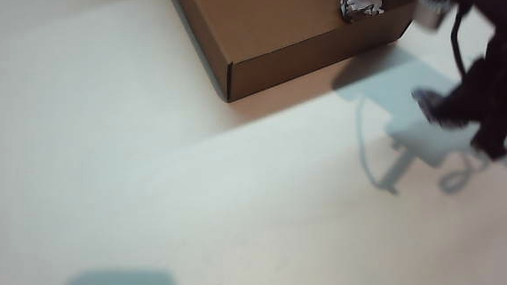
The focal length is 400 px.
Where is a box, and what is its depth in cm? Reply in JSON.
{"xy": [294, 44], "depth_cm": 36.0}
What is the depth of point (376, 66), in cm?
42.8
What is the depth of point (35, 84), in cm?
41.0
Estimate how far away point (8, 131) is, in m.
0.392
